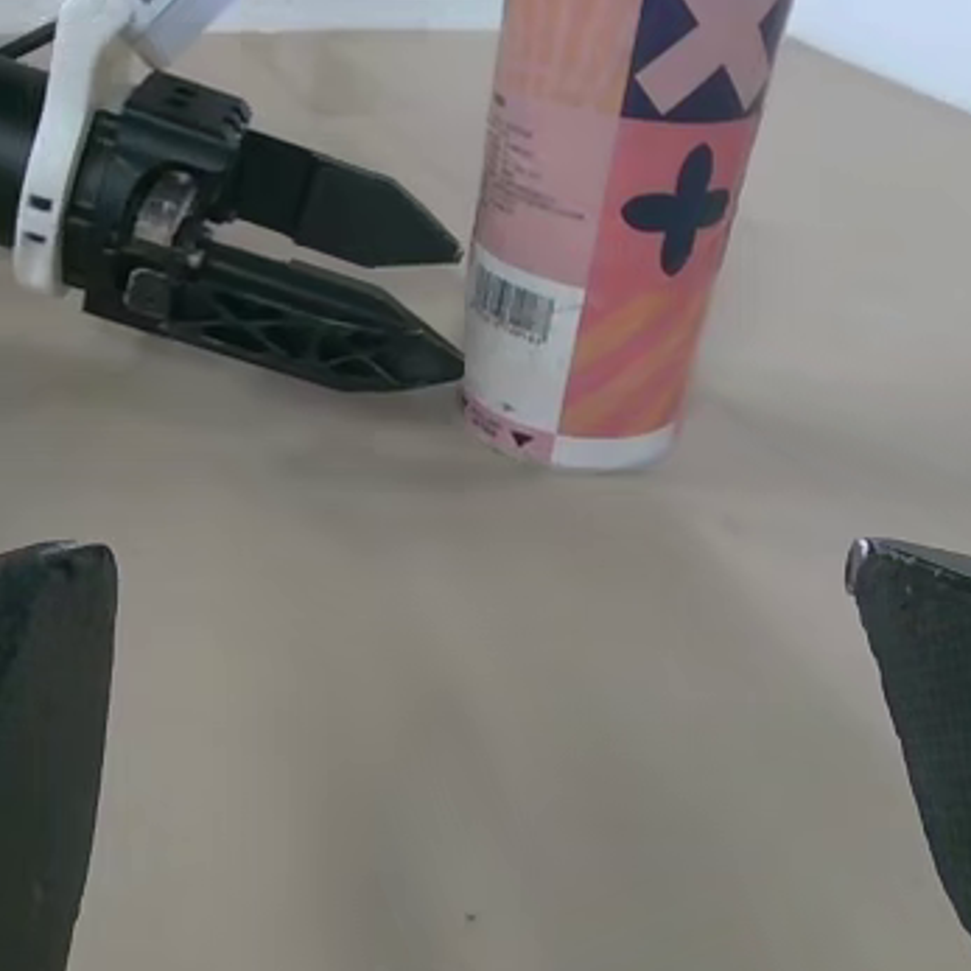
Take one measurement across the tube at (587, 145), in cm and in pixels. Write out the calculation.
Actual size: about 6.2 cm
Edges: (487, 132), (748, 167)
Size in the image = sqrt((748 - 487)^2 + (167 - 132)^2) = 263 px
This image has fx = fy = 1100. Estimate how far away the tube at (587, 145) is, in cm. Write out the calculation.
Distance = focal length * actual size / size in the image = 1100 * 6.2 / 263 = 25.9 cm
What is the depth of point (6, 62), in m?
0.29
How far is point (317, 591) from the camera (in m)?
0.25
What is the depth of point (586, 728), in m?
0.23
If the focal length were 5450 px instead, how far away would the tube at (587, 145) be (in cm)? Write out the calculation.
Distance = focal length * actual size / size in the image = 5450 * 6.2 / 263 = 128.5 cm
